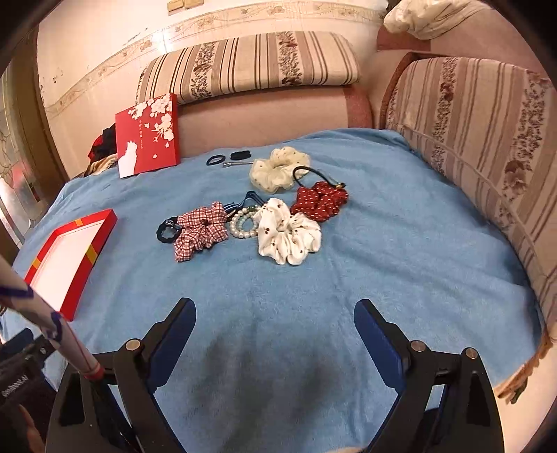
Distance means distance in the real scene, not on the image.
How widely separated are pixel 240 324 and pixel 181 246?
0.472ft

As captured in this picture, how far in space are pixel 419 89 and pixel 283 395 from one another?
698 millimetres

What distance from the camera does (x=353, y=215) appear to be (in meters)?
0.31

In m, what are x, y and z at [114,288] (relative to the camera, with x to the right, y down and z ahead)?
(-0.239, 0.071, 0.247)

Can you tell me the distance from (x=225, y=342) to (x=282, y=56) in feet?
2.34

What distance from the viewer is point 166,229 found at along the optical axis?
335 millimetres

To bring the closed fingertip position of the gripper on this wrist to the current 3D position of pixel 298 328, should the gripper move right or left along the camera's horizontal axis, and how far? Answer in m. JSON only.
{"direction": "right", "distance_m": 0.022}

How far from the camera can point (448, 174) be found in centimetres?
35.7

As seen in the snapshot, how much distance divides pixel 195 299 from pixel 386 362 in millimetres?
215

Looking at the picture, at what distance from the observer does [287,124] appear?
590mm

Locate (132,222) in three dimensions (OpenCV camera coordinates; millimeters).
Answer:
(-292, -38, 365)

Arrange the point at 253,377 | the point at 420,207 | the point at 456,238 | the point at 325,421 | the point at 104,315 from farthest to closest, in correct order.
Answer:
the point at 420,207 → the point at 456,238 → the point at 104,315 → the point at 253,377 → the point at 325,421

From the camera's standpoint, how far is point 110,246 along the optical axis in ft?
1.05

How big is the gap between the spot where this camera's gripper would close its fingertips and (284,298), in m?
0.10

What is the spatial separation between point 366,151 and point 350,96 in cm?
24.5

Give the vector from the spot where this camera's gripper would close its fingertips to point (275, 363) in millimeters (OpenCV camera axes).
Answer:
(-1, 74, 42)

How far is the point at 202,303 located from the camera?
0.23 meters

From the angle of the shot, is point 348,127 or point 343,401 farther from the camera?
point 348,127

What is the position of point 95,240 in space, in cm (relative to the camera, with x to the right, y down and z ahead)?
(-33.7, 0.0, 29.6)

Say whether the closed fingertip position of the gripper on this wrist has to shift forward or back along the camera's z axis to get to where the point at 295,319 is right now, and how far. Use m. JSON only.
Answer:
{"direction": "forward", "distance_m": 0.073}

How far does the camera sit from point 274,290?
23.1 centimetres

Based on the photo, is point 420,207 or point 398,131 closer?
point 420,207

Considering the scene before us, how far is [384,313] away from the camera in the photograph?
0.613 ft

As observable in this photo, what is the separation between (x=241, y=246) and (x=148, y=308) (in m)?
0.15

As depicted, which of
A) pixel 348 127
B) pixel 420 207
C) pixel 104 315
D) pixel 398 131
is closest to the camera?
pixel 104 315

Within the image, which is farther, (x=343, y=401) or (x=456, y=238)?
(x=456, y=238)

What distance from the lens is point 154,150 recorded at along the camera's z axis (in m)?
0.53
